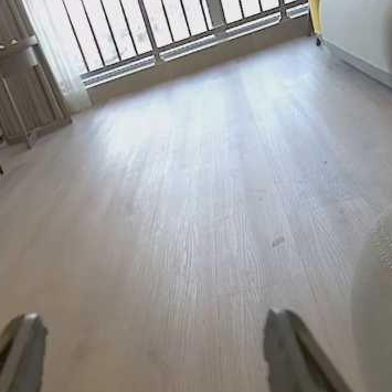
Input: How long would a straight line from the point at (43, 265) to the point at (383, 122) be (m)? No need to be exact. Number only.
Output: 1.1
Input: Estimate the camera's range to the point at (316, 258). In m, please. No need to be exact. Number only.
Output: 1.1
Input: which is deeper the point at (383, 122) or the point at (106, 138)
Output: point at (106, 138)
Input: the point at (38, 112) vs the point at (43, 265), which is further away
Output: point at (38, 112)
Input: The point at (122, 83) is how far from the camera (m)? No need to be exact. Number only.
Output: 3.4
